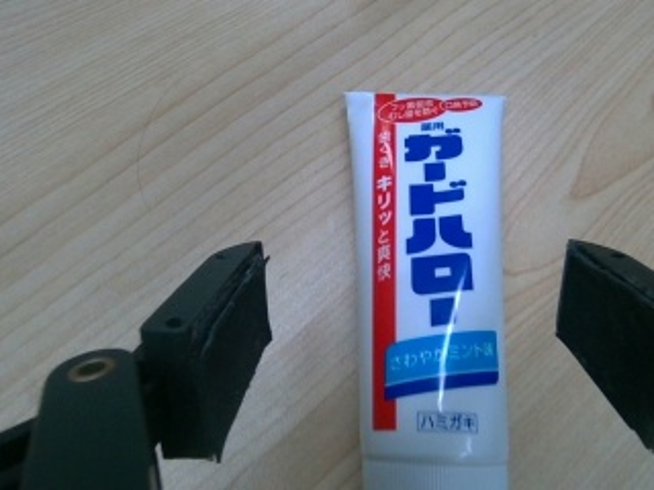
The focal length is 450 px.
Looking through the camera, the tube located at column 436, row 307 is about 0.118 metres away.
From the viewpoint of this photo, pixel column 505, row 111 is 0.174 metres away.
In the real scene, pixel column 242, row 325 and the tube located at column 436, row 307 are separated by 0.055 metres, point to point.
